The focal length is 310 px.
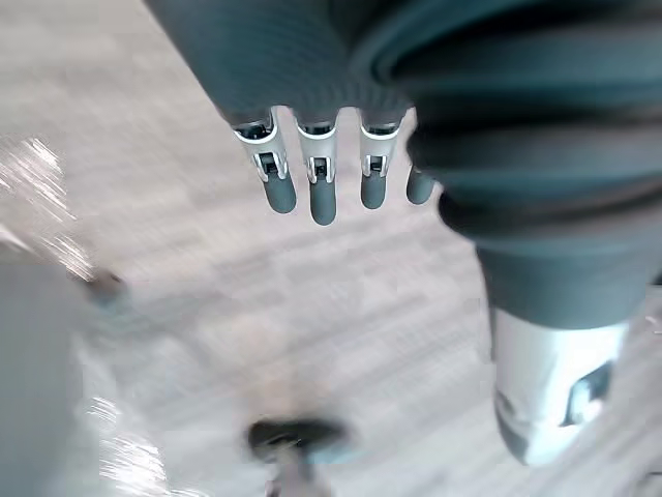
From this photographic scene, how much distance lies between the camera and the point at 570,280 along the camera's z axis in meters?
0.062

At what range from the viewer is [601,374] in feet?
0.251

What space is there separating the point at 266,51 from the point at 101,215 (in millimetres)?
494

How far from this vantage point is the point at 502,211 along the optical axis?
6.1 cm

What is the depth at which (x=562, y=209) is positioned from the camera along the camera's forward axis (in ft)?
0.183

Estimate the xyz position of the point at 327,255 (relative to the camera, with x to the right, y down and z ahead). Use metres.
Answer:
(-0.024, -0.003, 0.563)

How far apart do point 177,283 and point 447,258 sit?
51.9cm

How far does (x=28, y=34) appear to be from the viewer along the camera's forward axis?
1.377 ft

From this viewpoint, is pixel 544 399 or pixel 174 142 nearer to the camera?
pixel 544 399

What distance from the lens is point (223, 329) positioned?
49.2 cm

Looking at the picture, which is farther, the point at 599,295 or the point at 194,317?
the point at 194,317

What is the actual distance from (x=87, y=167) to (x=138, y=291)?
186mm

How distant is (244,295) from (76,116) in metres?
0.343

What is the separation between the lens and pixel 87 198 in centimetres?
43.2

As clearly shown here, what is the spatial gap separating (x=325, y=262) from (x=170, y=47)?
420 mm

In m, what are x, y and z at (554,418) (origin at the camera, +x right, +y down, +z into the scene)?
(0.057, 0.043, 0.083)

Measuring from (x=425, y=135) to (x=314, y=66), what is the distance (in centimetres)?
2.7

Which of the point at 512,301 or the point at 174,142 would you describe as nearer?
the point at 512,301

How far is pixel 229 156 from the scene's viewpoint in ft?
1.653

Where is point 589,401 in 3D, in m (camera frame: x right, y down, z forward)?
(0.064, 0.037, 0.081)

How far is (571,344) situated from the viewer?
0.070 m
